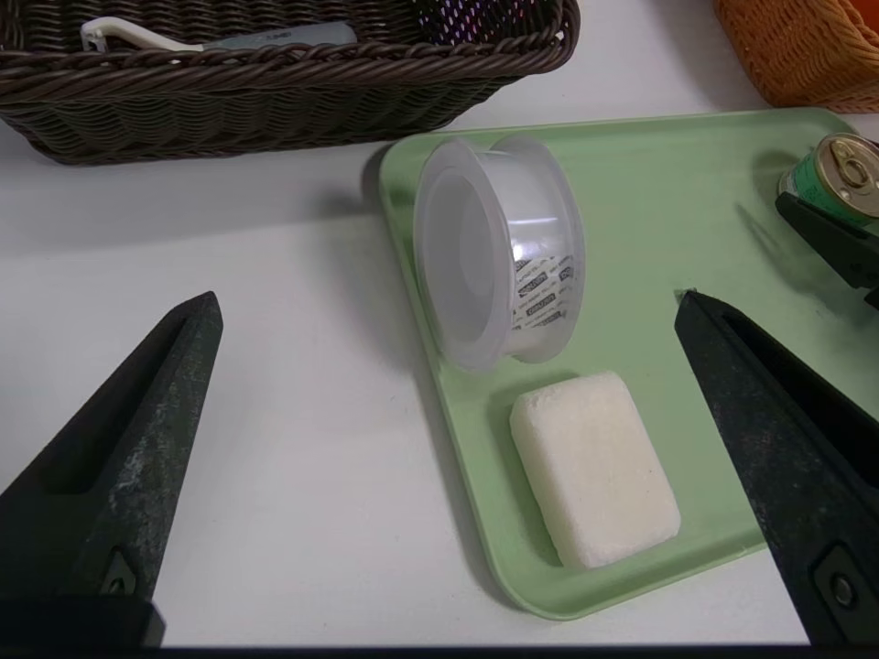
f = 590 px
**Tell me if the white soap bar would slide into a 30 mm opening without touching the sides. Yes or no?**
no

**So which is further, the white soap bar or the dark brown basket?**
the white soap bar

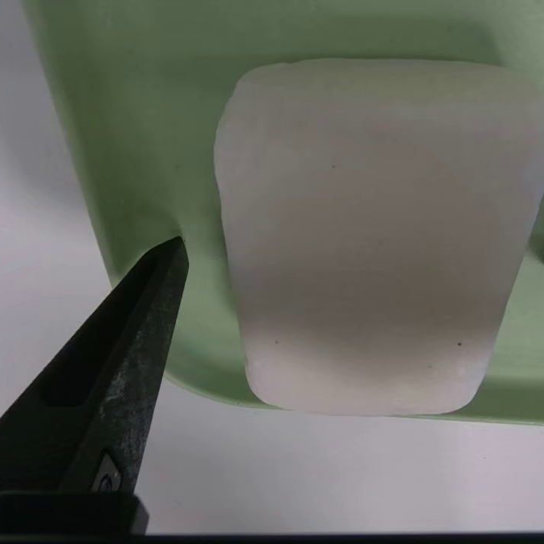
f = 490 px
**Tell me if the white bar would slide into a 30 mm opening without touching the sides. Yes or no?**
no

